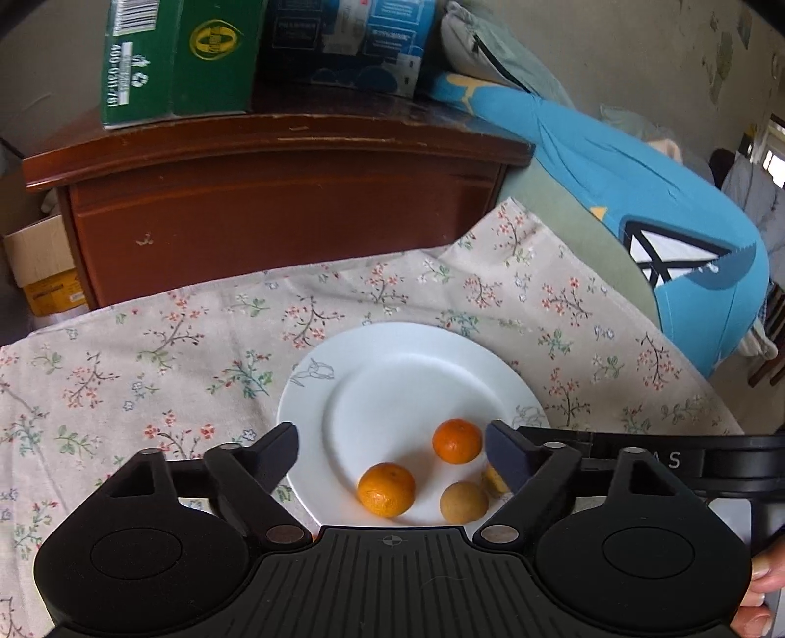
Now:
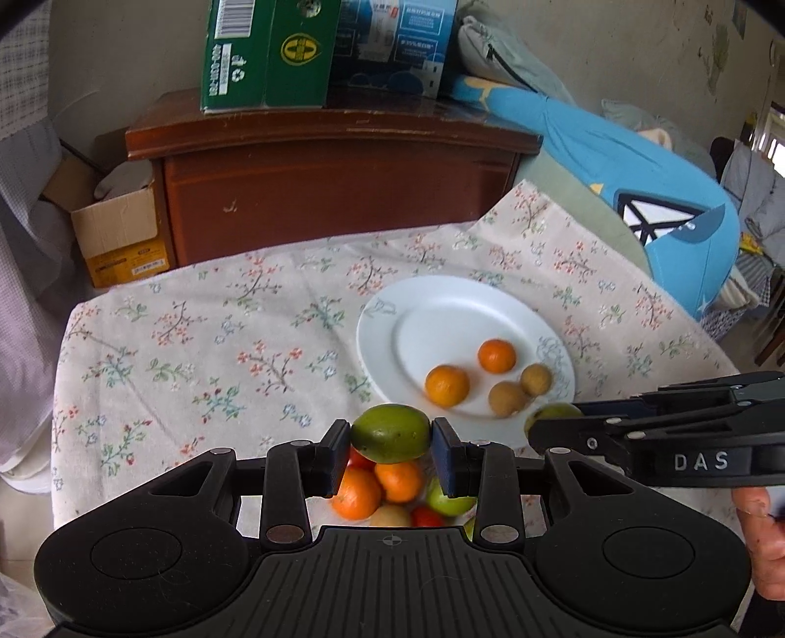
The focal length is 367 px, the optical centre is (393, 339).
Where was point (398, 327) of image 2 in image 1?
[335, 398]
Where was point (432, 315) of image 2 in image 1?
[382, 378]
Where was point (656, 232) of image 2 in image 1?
[670, 272]
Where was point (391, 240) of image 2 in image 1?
[343, 271]
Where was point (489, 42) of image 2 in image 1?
[475, 32]
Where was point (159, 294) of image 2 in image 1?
[75, 341]
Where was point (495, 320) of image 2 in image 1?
[462, 381]
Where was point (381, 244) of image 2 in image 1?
[331, 277]
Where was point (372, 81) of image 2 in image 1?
[338, 78]
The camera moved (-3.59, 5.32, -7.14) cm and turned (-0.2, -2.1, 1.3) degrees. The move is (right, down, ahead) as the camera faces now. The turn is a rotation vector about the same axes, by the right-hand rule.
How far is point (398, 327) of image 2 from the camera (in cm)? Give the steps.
In image 1: (335, 398)
Lens distortion: small
Without the rotation = (335, 398) rotated by (0.2, 2.1, -1.3) degrees = (350, 398)
Shift in y = 398 - 327 = 71 px
Pixels from centre = 398 - 339 = 59 px
Depth = (focal length · move down - pixels from centre · move ahead) / shift = (367 · 5.32 - 59 · (-7.14)) / 71 = (1952.44 - (-421.26)) / 71 = 2373.7 / 71 = 33.4 cm
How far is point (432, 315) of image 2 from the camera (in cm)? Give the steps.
In image 1: (382, 378)
Lens distortion: small
Without the rotation = (382, 378) rotated by (0.2, 2.1, -1.3) degrees = (396, 377)
Shift in y = 377 - 315 = 62 px
Pixels from centre = 377 - 339 = 38 px
Depth = (focal length · move down - pixels from centre · move ahead) / shift = (367 · 5.32 - 38 · (-7.14)) / 62 = (1952.44 - (-271.32)) / 62 = 2223.76 / 62 = 35.9 cm
